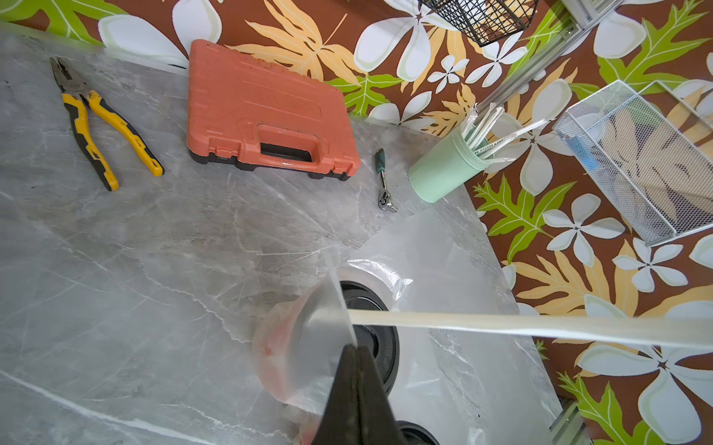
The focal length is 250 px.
(1) Let me know the depth of the green cup near (443, 174).
Options: 41.0 inches | 21.5 inches
Solution: 21.5 inches
(2) Estimate the distance between the camera and the point at (332, 135).
Options: 12.4 inches | 6.1 inches | 8.7 inches | 17.7 inches
Solution: 17.7 inches
(3) please estimate depth for the point at (433, 413)
Options: 15.5 inches | 31.9 inches | 22.3 inches
Solution: 15.5 inches
